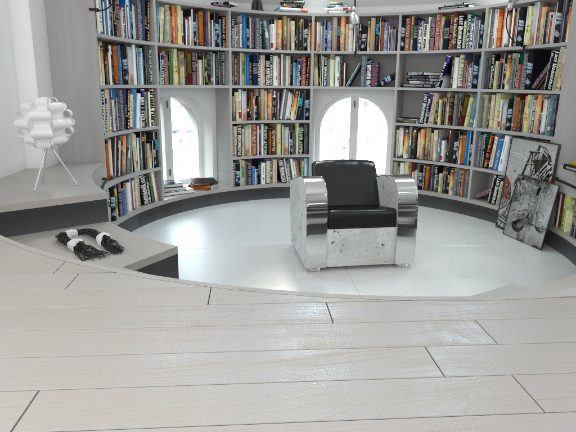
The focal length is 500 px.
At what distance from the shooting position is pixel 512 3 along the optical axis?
13.9 ft

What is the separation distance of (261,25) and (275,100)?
2.64 ft

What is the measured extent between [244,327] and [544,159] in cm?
374

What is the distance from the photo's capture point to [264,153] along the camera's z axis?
5.68 m

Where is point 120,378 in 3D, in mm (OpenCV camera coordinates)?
(-362, 383, 1077)

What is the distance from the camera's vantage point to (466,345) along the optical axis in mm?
1235

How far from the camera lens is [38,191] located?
2.85 metres

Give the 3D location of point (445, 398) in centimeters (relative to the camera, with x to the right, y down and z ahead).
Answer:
(32, 40, 102)

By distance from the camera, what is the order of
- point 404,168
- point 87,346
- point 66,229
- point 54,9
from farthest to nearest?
point 404,168 > point 54,9 > point 66,229 > point 87,346

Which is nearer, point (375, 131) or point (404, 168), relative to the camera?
point (404, 168)

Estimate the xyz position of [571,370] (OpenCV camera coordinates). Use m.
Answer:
(0.64, 0.38, 1.13)

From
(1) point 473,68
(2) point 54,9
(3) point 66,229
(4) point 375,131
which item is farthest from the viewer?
(4) point 375,131

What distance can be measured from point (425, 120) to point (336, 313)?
4.35 m

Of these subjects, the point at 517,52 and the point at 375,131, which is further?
the point at 375,131

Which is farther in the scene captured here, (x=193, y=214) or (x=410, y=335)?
(x=193, y=214)

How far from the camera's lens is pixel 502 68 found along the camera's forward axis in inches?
185

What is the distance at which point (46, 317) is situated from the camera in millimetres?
1347

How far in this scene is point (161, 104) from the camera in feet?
47.0

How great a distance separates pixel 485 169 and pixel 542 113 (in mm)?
791

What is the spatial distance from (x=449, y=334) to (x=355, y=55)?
4.95 meters

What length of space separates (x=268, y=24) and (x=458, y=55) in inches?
83.0

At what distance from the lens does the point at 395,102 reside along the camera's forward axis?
5.47 metres

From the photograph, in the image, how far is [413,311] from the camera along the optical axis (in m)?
1.41
